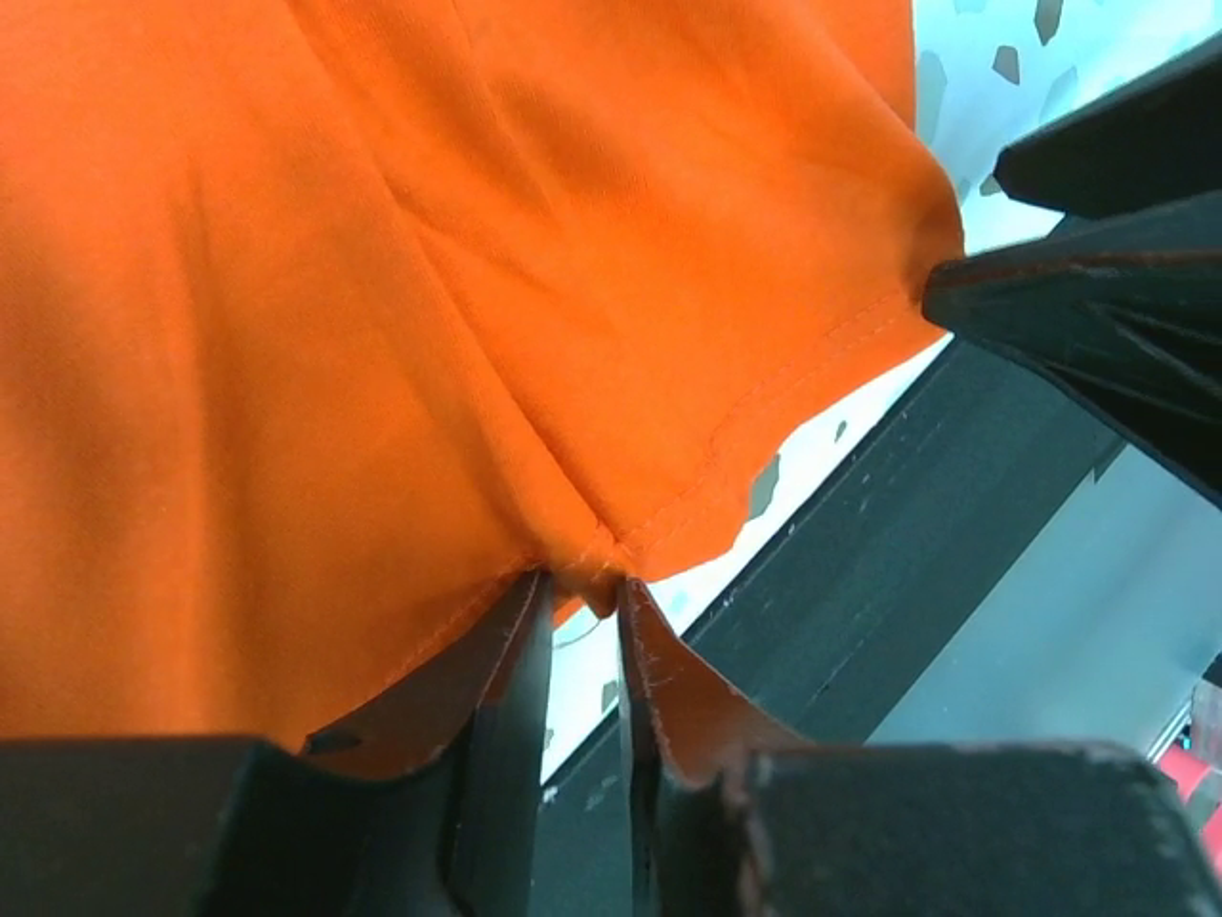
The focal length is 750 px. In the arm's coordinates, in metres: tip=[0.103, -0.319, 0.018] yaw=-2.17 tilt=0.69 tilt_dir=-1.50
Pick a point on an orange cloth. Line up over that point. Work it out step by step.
Orange cloth: pixel (409, 300)
Spot straight below the gripper: (582, 587)
Offset right in the image ≈ -0.028 m
Offset up in the image ≈ 0.061 m
Image right, in the arm's axes = (cos(yaw), sin(yaw)) = (cos(-2.17), sin(-2.17)) = (-0.564, -0.826)
Image up, in the arm's axes = (-sin(yaw), cos(yaw)) = (0.826, -0.564)
Move = offset right × image right + offset up × image up = -0.028 × (-0.564, -0.826) + 0.061 × (0.826, -0.564) = (0.066, -0.011) m
Target = tip + move = (0.103, -0.319) + (0.066, -0.011) = (0.169, -0.330) m
Length of the move = √(0.066² + (-0.011)²) = 0.067 m
Lined up already (within 0.02 m)? 0.067 ≥ 0.02, so no
